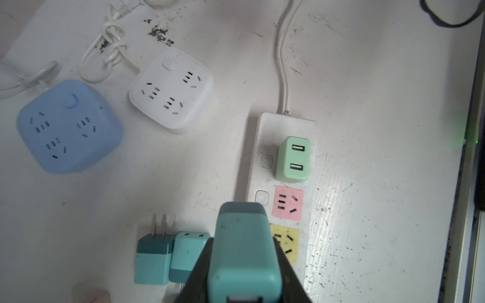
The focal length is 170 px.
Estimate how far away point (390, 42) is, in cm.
27.6
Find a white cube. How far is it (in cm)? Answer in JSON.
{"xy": [172, 89], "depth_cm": 23.0}
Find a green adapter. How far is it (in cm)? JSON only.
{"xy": [293, 159], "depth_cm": 16.7}
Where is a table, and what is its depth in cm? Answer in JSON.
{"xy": [367, 183], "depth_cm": 23.5}
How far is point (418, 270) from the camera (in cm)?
21.4
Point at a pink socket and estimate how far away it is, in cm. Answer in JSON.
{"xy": [288, 203], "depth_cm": 20.3}
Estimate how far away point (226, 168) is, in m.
0.24
